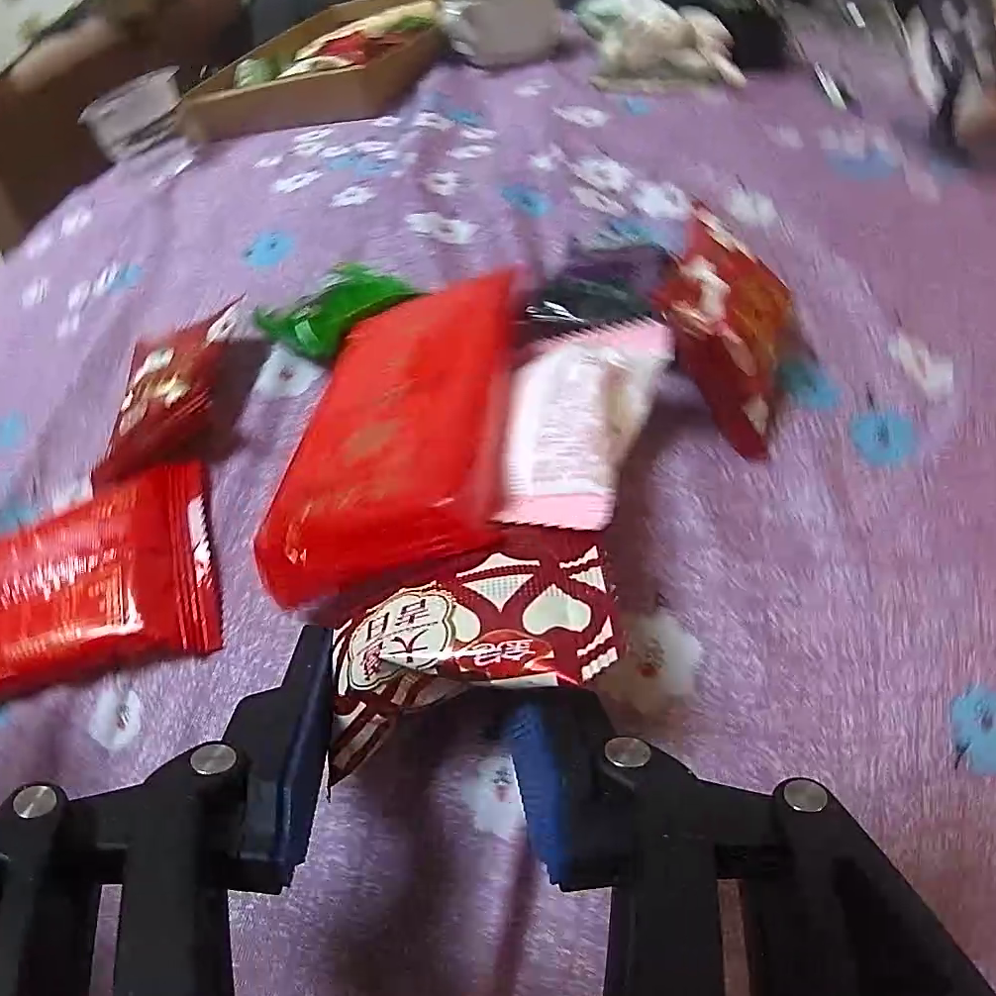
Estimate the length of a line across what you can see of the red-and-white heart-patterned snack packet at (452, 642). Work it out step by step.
True span ~ 5.0 cm
Opposite edges: (335, 689), (610, 579)
Apparent span = sqrt((610 - 335)**2 + (689 - 579)**2) = 296 px
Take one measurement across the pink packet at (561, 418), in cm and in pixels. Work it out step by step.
True span ~ 3.0 cm
Opposite edges: (510, 412), (639, 429)
Apparent span = sqrt((639 - 510)**2 + (429 - 412)**2) = 130 px
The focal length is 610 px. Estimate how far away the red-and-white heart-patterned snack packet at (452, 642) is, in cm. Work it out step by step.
Distance from the camera = focal length * true span / apparent span = 610 * 5.0 / 296 = 10.3 cm
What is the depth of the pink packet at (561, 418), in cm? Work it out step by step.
Distance from the camera = focal length * true span / apparent span = 610 * 3.0 / 130 = 14.1 cm
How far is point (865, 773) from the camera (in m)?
0.09
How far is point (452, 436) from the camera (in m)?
0.13
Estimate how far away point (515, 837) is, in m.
0.10
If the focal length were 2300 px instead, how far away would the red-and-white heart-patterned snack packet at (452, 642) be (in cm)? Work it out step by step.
Distance from the camera = focal length * true span / apparent span = 2300 * 5.0 / 296 = 38.9 cm
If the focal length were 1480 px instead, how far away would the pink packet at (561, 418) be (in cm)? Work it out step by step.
Distance from the camera = focal length * true span / apparent span = 1480 * 3.0 / 130 = 34.2 cm
